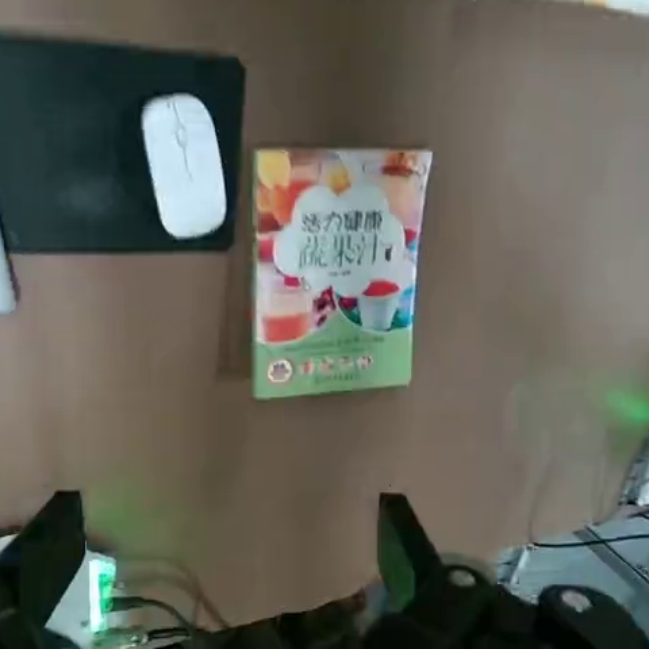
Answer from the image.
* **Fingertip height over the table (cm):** 35
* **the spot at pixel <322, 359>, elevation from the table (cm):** 3
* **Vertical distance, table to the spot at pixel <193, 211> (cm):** 2
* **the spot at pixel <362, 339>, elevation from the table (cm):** 3
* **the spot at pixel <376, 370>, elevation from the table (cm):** 4
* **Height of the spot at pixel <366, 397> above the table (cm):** 0
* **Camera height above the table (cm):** 46
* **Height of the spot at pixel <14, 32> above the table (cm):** 0
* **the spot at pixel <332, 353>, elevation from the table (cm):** 3
